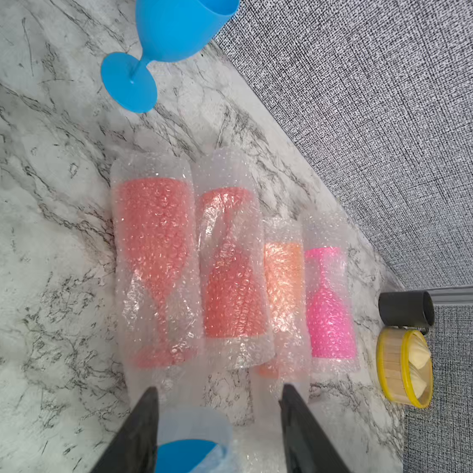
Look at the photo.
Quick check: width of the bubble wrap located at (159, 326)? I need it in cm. Close to 7.9 centimeters.
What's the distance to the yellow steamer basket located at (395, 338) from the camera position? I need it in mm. Its depth is about 651 millimeters.
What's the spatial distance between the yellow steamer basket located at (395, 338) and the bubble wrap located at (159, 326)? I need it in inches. Approximately 24.5 inches.
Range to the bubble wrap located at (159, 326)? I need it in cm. The depth is 26.6 centimeters.
